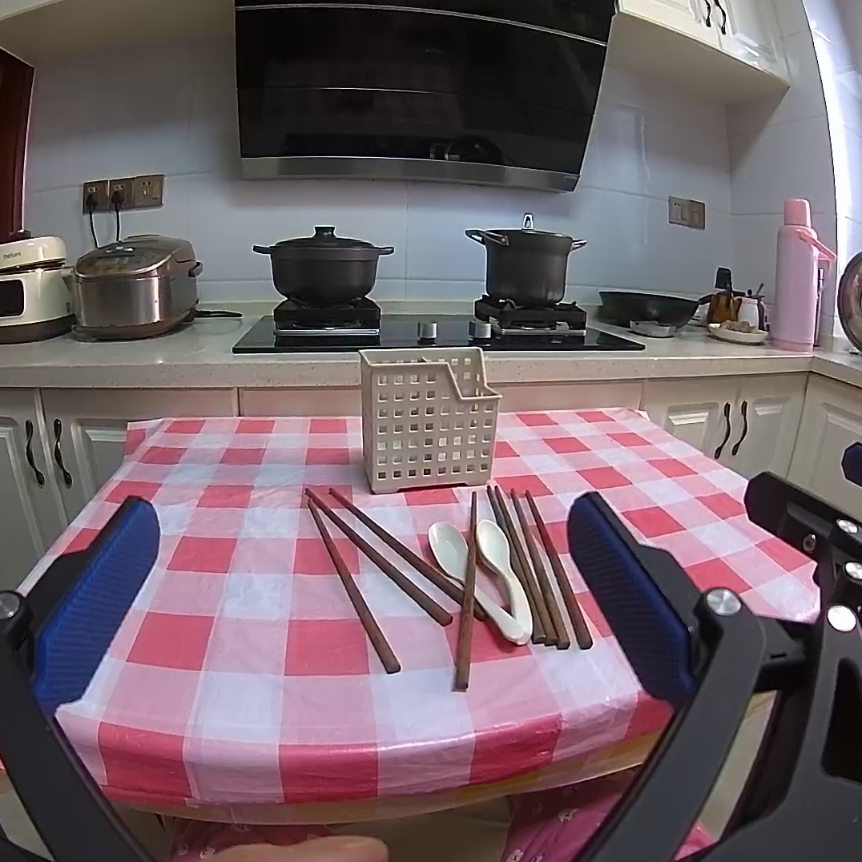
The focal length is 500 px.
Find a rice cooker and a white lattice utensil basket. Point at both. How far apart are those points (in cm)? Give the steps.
Rice cooker: pixel (26, 302), depth ≈ 92.0 cm
White lattice utensil basket: pixel (430, 410), depth ≈ 52.5 cm
Gap in the image plane ≈ 85.1 cm
Depth gap = 92.0 - 52.5 = 39.5 cm
Total distance = sqrt(gap in the image plane^2 + depth gap^2) = sqrt(85.1^2 + 39.5^2) = 93.8 cm
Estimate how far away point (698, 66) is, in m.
1.061
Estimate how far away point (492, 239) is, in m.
1.034
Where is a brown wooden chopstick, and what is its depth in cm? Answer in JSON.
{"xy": [350, 588], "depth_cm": 36.9}
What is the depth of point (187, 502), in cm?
50.3
